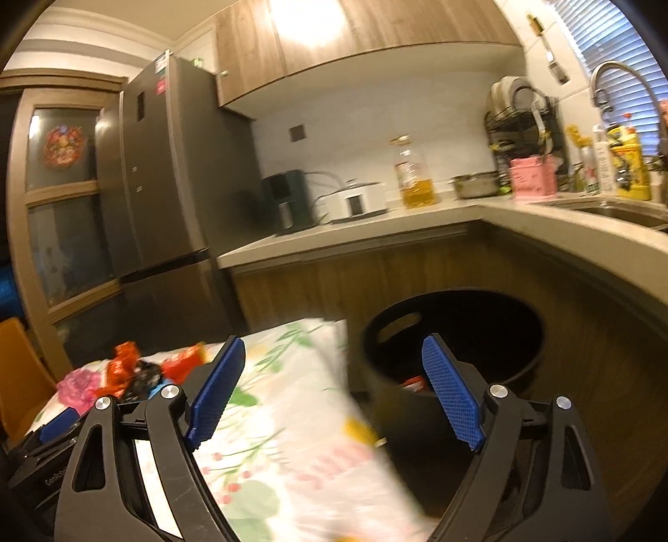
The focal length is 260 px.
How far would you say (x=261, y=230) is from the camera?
1.36 meters

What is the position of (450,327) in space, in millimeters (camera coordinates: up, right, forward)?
(-87, 189, 376)

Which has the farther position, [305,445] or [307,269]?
[307,269]

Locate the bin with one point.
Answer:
(517, 371)

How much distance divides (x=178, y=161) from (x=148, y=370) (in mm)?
806

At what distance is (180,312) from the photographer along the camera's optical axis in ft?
3.21

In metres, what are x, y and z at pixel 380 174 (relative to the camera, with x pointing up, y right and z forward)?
(0.526, 0.260, 1.298)

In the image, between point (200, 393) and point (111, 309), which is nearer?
point (200, 393)

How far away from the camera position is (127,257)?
0.99m

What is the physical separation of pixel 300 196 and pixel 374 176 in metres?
0.42

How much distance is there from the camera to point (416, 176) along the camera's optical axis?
1064mm

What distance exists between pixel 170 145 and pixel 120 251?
2.141 ft

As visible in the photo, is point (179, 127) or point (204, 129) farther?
point (204, 129)

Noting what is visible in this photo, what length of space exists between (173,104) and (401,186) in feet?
3.54

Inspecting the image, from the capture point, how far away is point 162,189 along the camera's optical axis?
0.82 meters

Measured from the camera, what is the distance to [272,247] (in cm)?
92.5

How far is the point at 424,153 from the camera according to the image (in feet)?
3.99

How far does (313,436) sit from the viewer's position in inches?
10.02
